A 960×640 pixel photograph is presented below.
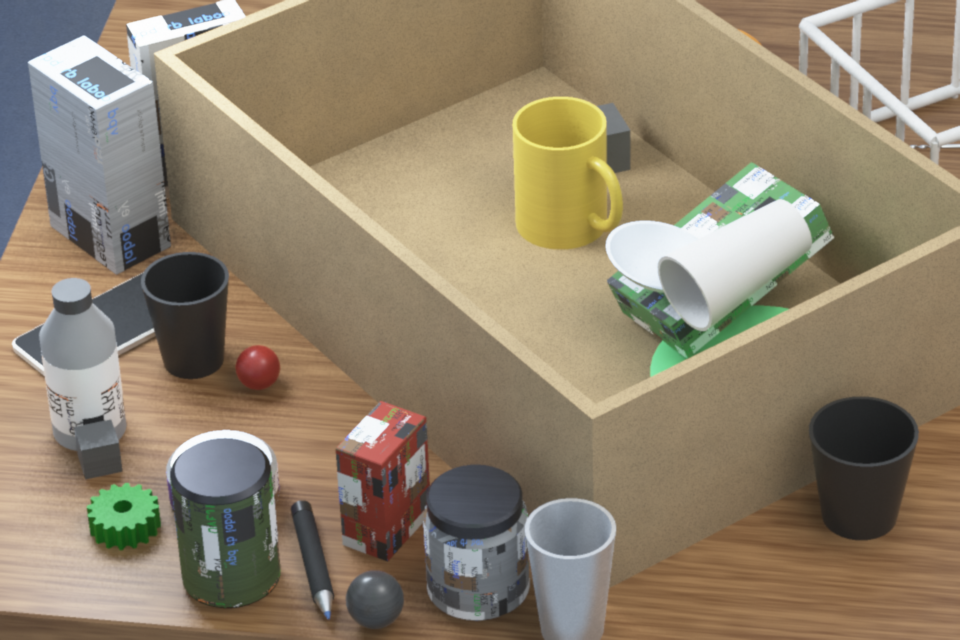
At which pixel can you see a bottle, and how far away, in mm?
(80, 363), 2569 mm

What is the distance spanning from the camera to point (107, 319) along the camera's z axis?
8.489 feet

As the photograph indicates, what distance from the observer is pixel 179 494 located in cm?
241.9

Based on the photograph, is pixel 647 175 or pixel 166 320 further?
pixel 647 175

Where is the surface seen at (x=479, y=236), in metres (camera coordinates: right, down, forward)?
(0.000, -0.071, 2.826)

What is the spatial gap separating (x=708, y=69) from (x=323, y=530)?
0.548m

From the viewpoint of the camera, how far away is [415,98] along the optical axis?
9.679 ft

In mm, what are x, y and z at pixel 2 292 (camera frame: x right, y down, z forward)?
(-399, -23, 2790)

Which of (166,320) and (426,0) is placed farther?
(426,0)

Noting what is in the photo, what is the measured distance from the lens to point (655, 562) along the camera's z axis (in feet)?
8.194

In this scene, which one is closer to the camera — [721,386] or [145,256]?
[721,386]

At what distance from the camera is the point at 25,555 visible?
2.529 m

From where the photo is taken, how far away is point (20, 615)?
2479mm

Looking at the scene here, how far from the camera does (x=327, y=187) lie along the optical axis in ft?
8.536

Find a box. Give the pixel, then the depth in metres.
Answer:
(383, 480), 2.461 metres

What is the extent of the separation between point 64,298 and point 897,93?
833 millimetres

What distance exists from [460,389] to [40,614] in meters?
0.357

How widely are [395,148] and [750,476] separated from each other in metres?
0.569

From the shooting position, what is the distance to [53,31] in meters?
4.356
